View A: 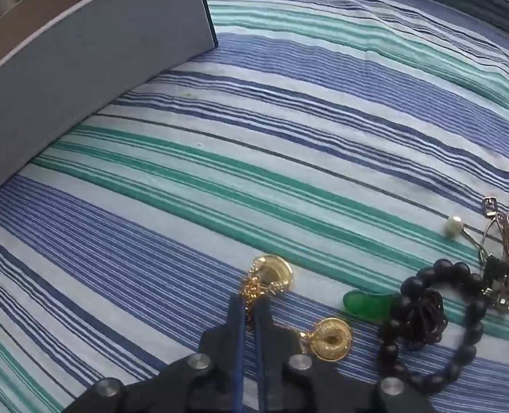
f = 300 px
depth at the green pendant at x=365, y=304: 6 in.
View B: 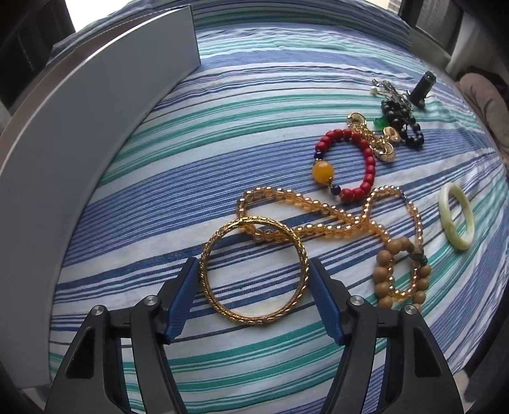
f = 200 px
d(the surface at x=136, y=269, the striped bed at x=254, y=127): 6 in.
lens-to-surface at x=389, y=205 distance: 5 in.
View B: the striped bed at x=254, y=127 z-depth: 7 in.
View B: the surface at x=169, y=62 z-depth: 6 in.
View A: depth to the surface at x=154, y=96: 9 in.
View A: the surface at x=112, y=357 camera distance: 6 in.
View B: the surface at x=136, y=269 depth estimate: 5 in.
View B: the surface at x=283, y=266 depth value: 5 in.
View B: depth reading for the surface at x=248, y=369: 4 in.
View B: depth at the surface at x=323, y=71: 8 in.
